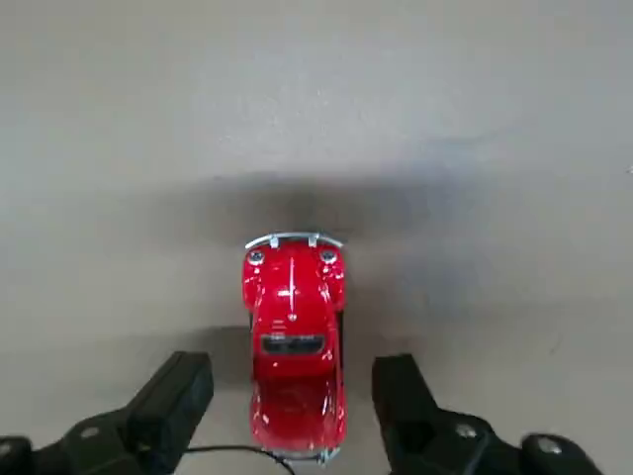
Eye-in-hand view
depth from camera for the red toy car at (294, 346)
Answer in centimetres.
Roughly 14.2 centimeters.
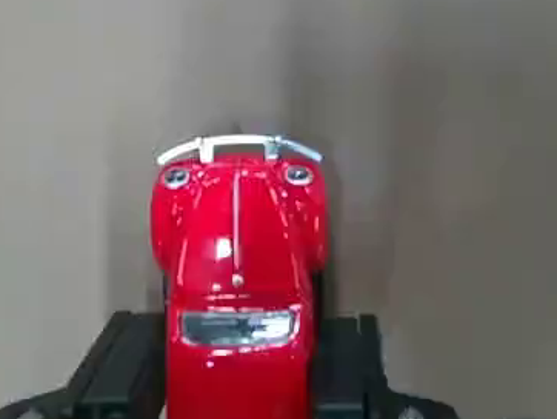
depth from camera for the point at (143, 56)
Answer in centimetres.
Roughly 17.3 centimeters.
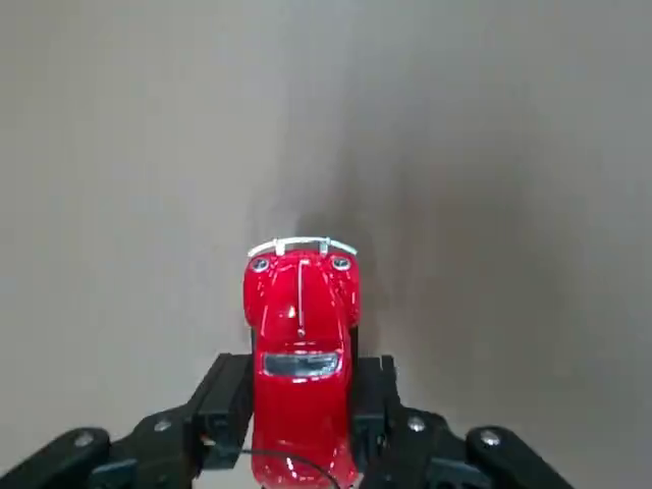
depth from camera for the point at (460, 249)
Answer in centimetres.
Roughly 21.3 centimeters.
